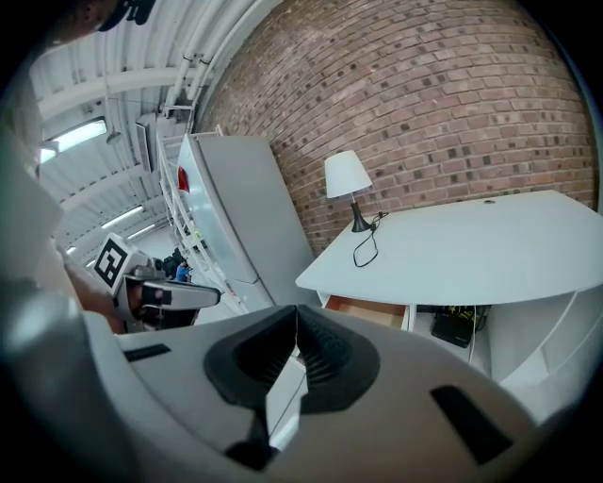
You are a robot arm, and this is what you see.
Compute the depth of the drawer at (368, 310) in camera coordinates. Approximately 49.5 centimeters
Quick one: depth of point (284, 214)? Approximately 96.3 centimeters
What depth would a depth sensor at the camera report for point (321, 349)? Approximately 6.8 centimeters
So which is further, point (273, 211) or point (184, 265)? Point (184, 265)
